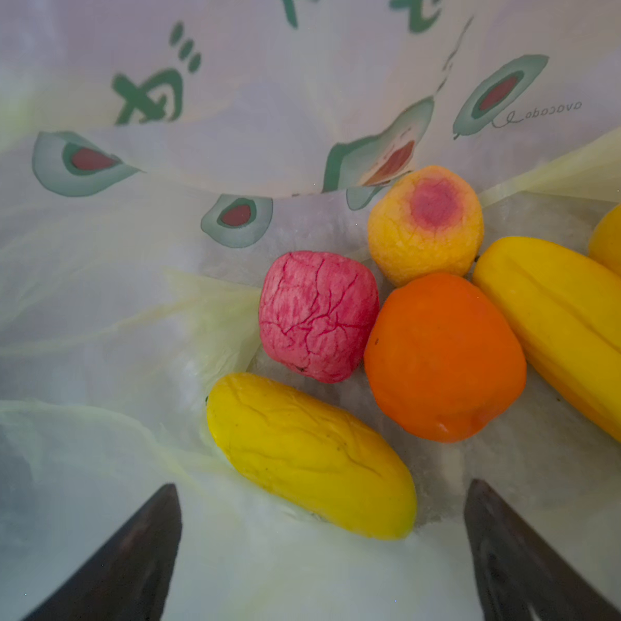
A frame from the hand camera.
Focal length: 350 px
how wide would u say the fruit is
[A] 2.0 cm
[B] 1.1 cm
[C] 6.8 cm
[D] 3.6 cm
[C] 6.8 cm
